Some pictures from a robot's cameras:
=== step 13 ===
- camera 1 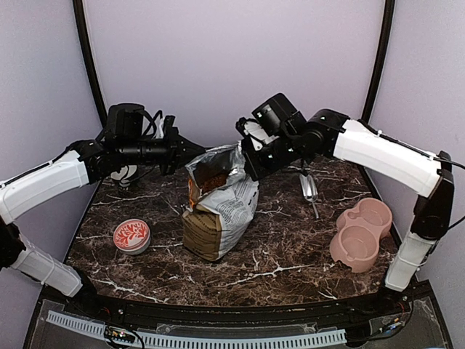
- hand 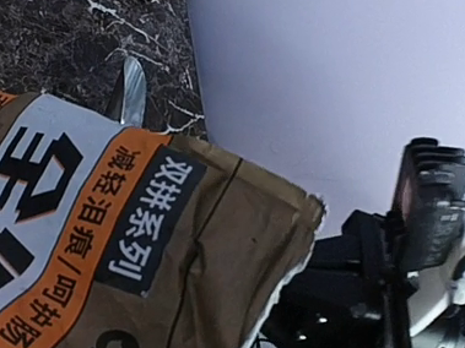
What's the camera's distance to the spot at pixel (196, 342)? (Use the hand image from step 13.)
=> 10.9 cm
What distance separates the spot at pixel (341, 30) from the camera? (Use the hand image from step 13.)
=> 73.9 cm
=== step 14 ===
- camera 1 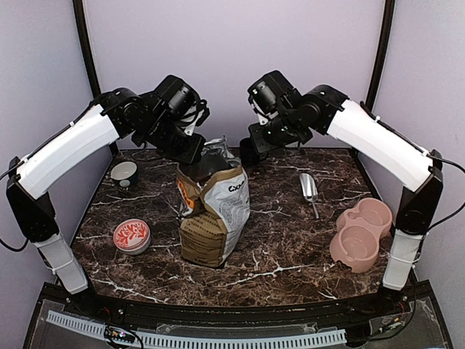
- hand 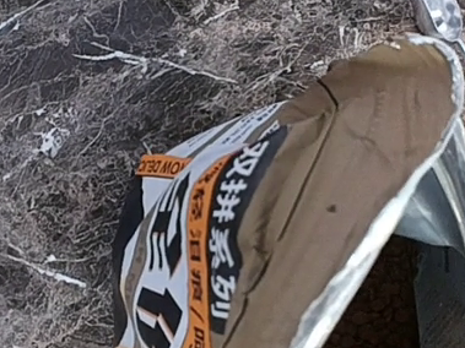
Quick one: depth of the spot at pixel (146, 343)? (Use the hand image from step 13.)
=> 11.2 cm
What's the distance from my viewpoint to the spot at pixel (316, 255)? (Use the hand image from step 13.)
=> 20.5 cm
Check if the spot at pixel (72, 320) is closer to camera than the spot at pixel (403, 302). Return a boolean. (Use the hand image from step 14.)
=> false
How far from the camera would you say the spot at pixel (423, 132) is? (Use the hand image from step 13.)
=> 69.5 cm
